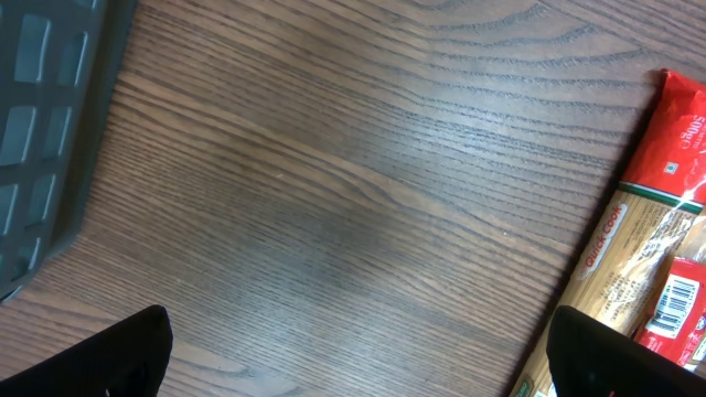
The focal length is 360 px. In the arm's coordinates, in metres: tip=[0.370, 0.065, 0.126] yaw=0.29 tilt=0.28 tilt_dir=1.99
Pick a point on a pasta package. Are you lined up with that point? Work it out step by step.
Pasta package: at (655, 205)
Where the gripper would land: (360, 216)
Gap right in the picture ≈ 0.161 m
Gap up in the picture ≈ 0.016 m
Picture right, in the arm's axes = (cos(yaw), sin(yaw)) = (cos(0.29), sin(0.29)) = (0.958, 0.286)
Picture up, in the arm's axes = (-sin(yaw), cos(yaw)) = (-0.286, 0.958)
Move = gap right × picture right + gap up × picture up = 0.161 × (0.958, 0.286) + 0.016 × (-0.286, 0.958) = (0.150, 0.061) m
Goal = tip + move = (0.370, 0.065) + (0.150, 0.061) = (0.520, 0.126) m
Distance to move = √(0.150² + 0.061²) = 0.162 m
Lined up (within 0.02 m)? 0.162 ≥ 0.02, so no
